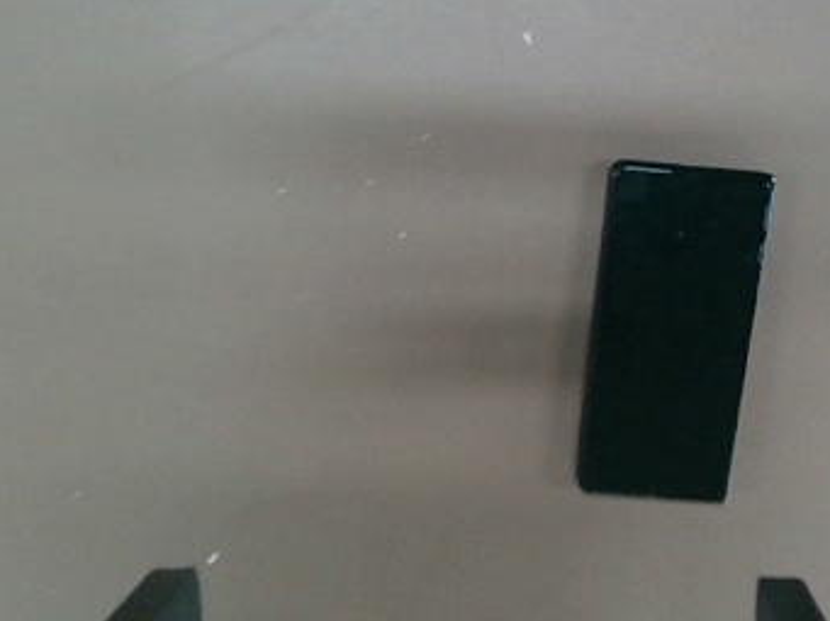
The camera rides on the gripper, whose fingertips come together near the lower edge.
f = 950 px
how far is the slim black phone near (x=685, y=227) off the gripper line vertically in the hand cam
Use inches. Format: JSON Count up as positive.

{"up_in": 1.7}

How far does the hand need to go straight ahead to be even with the slim black phone in inches? Format: JSON

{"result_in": 9.9}

Compared with the jaws, is the slim black phone on the left or the right? Format: JSON

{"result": "right"}

